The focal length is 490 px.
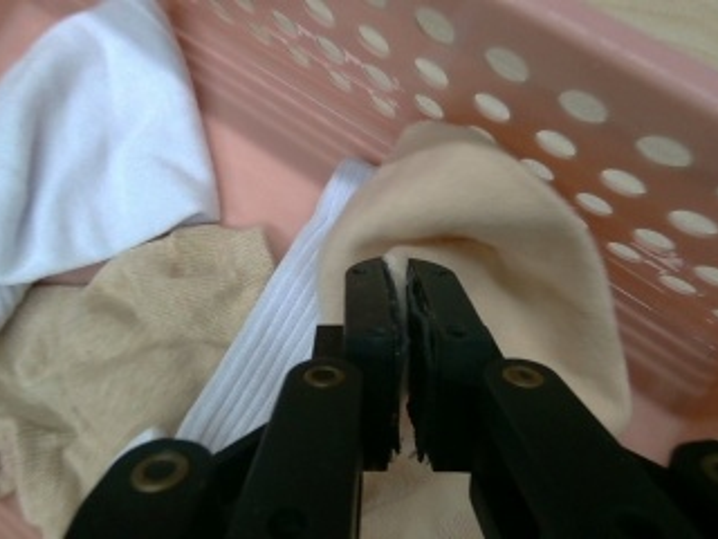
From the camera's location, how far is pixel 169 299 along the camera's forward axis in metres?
0.143

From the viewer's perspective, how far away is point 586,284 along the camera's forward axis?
89 mm

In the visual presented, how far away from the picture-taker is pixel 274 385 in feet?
0.436

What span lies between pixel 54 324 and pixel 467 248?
0.138 metres

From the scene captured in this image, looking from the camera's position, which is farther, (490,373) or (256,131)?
(256,131)

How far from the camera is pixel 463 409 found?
0.076 meters

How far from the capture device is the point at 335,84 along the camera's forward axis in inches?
5.62

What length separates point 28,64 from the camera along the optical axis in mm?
155

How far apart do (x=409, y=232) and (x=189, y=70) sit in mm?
118

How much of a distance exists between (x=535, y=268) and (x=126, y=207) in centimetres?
12.5

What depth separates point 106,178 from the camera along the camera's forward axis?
0.156 metres

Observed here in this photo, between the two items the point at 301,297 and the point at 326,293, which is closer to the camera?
the point at 326,293

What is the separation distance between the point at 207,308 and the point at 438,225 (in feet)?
0.263

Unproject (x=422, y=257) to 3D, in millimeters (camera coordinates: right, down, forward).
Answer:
(13, -3, 102)

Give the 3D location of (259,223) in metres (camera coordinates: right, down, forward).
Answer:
(-0.033, -0.015, 0.159)

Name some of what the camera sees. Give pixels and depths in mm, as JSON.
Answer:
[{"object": "basket wall", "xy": [665, 212], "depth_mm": 97}, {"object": "white ribbed sock", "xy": [261, 346], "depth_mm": 134}, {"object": "tan sock", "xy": [90, 360], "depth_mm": 143}, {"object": "cream sock", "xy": [505, 236], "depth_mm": 91}]

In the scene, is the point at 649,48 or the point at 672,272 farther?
the point at 672,272

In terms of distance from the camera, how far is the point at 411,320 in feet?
0.298
